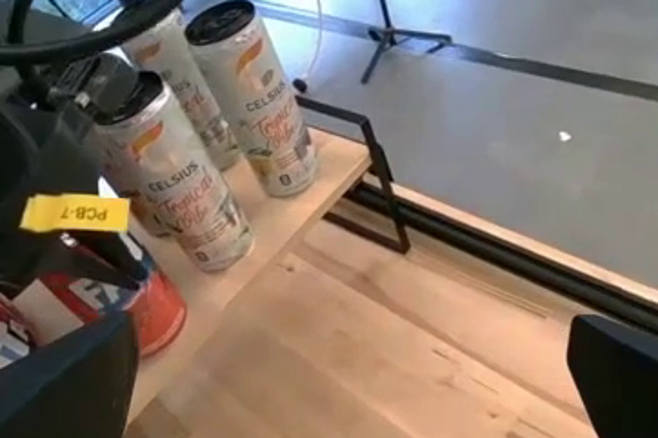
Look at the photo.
* **the can located at (x=231, y=44) left-right relation to gripper:** left
* **hand lateral shift for the shelf board located at (x=279, y=217) (inches):** left: 1.5
* **remaining gripper advance to the can located at (x=231, y=44) (inches):** 13.0
* **the can located at (x=231, y=44) vertical offset from gripper line, end-effector frame (inches):** up: 1.4
* **the shelf board located at (x=279, y=217) camera distance (inches):** 19.5
